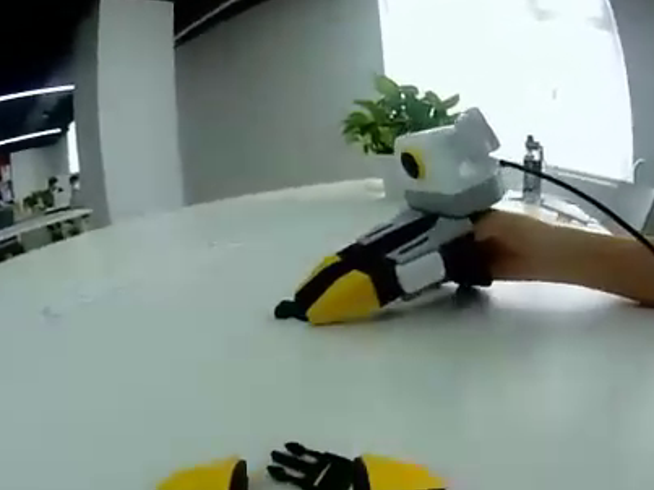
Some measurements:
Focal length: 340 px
Operator: Assess if the point at column 541, row 390 is at a larger distance from the camera than the point at column 20, row 145.
Robot: no
Operator: Is the separation between the white table located at column 47, row 398 and the camera under 0.083 metres?
Robot: no
Operator: Where along the depth axis is the point at column 336, row 205, counting from the camera? Tell me briefly.
Robot: Depth: 0.824 metres.
